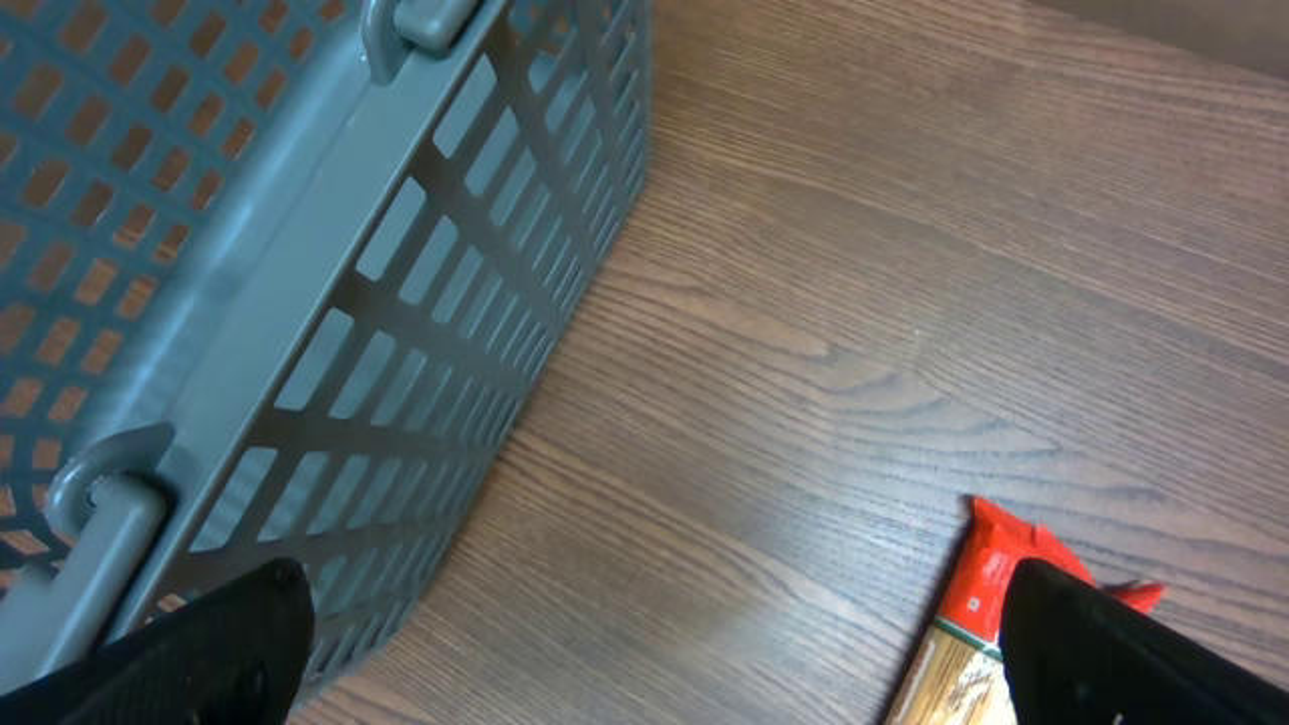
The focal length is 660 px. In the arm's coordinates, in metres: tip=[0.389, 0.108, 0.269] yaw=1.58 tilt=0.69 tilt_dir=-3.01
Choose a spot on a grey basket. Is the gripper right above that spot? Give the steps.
Grey basket: at (319, 198)
Going straight down, the gripper lands at: (692, 538)
Offset right in the picture ≈ -0.071 m
Offset up in the picture ≈ 0.076 m
Picture right, in the arm's axes = (cos(yaw), sin(yaw)) = (cos(1.58), sin(1.58)) = (-0.009, 1.000)
Picture up, in the arm's axes = (-sin(yaw), cos(yaw)) = (-1.000, -0.009)
Move = offset right * picture right + offset up * picture up = -0.071 * (-0.009, 1.000) + 0.076 * (-1.000, -0.009) = (-0.075, -0.072) m
Goal = tip + move = (0.389, 0.108) + (-0.075, -0.072) = (0.314, 0.036) m
Length of the move = sqrt((-0.075)^2 + (-0.072)^2) = 0.104 m
Lined up (within 0.02 m)? 0.104 >= 0.02, so no
